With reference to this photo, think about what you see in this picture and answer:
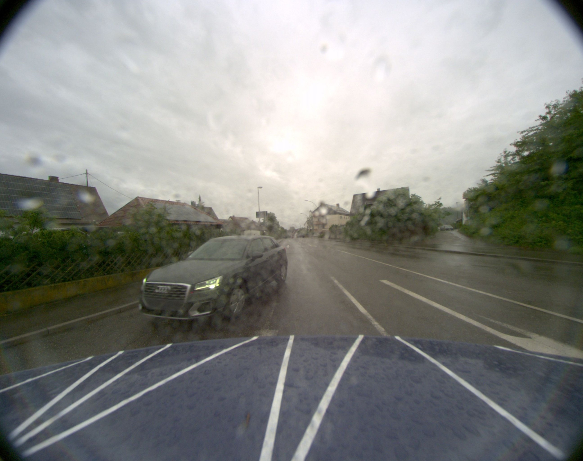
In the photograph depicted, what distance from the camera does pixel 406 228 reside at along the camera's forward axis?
20.7 metres

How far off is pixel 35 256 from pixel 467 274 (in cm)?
1252

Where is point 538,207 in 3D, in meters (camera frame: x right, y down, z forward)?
(16.15, -1.68, 13.45)

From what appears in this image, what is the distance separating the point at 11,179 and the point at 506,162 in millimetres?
44921

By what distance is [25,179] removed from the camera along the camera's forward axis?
20.6 metres

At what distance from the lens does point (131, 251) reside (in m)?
6.86

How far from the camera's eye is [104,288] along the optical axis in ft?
19.4

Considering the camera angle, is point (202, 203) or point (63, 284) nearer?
point (63, 284)

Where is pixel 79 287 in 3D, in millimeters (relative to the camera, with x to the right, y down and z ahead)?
(-5657, 1455, 5430)

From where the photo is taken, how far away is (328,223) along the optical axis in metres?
69.4

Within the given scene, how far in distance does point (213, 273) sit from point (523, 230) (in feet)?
56.1

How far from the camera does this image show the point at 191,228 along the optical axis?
683 inches

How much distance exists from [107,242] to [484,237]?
860 inches

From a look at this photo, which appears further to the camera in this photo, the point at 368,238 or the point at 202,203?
the point at 202,203

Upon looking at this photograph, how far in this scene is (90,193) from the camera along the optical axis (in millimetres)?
24712

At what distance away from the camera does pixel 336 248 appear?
19033mm

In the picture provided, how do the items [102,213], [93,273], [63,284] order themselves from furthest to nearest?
[102,213], [93,273], [63,284]

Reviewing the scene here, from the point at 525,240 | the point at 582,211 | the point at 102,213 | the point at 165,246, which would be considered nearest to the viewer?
the point at 165,246

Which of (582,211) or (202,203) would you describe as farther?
(202,203)

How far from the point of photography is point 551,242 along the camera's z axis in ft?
33.3

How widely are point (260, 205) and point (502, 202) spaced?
1034 inches

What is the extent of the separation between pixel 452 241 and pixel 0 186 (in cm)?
4070

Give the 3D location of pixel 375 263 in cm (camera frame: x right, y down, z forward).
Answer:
(403, 151, 993)
